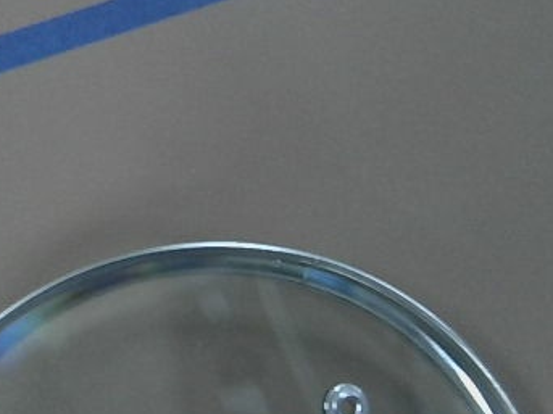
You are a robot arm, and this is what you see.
Input: Estimate the distance between the camera and the spot at (181,198). I need it in cm.
Output: 20.3
Input: how far apart the spot at (95,279) and the spot at (181,198)
I need it in cm.
Output: 3.2
Input: From this vantage point, how far off is the spot at (358,34) (cm)?
Output: 21.5
Input: distance camera the spot at (95,279)
I need it in cm.
Output: 19.8
Input: Find the distance between the spot at (308,310) and the camera. I need it in cm.
Output: 20.5
Input: How far does the camera sit from the spot at (447,358) (cm)?
Output: 21.0
Input: Work out how far the spot at (436,274) is from the camera's viewpoint. I need it in cm.
Output: 21.3
